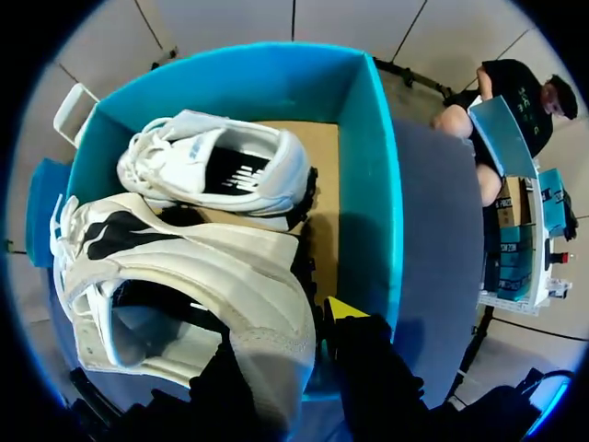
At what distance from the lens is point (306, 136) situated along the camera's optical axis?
25.0cm

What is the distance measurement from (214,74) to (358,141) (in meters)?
0.171

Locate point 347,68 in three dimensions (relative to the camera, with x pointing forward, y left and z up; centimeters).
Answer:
(14.5, -4.1, 16.1)

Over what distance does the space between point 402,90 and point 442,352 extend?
175.9 centimetres

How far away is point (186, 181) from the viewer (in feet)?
0.457

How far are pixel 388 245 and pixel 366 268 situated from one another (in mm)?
42

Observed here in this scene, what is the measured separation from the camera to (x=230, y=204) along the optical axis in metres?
0.152

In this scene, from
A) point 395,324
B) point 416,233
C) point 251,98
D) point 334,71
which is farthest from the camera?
point 416,233

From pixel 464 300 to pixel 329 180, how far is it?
1.100 ft

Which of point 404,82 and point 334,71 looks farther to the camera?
point 404,82

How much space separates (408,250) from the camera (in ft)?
0.843

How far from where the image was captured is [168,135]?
0.446ft

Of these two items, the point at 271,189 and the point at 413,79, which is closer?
the point at 271,189

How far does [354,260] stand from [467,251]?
0.262m

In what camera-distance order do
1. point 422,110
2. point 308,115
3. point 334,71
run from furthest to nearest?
1. point 422,110
2. point 308,115
3. point 334,71

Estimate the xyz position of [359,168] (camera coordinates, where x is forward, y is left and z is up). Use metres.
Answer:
(0.173, -0.049, 0.056)

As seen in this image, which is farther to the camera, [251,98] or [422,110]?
[422,110]

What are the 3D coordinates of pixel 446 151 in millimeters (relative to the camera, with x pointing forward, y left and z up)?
(280, -267, 144)

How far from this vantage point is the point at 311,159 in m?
0.248

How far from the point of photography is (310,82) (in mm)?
171

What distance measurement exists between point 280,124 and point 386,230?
0.709ft

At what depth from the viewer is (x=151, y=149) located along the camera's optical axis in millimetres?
133

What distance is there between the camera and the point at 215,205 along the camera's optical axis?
0.151 metres
